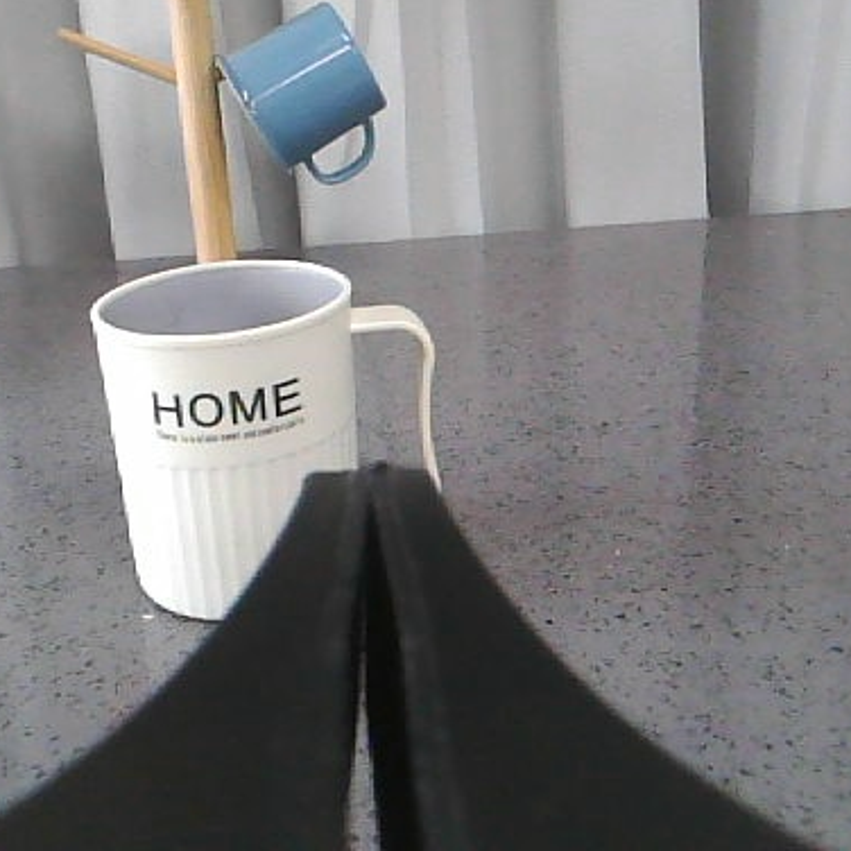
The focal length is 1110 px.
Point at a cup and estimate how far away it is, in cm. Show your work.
Position in the image: (306, 87)
Edge pixels: (261, 131), (369, 68)
Apparent size = sqrt((369 - 261)**2 + (131 - 68)**2) = 125 px
Actual size ~ 6.7 cm
Depth = focal length * actual size / apparent size = 1110 * 6.7 / 125 = 59.5 cm
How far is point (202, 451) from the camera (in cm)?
33.2
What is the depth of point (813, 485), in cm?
41.2
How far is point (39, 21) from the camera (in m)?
0.767
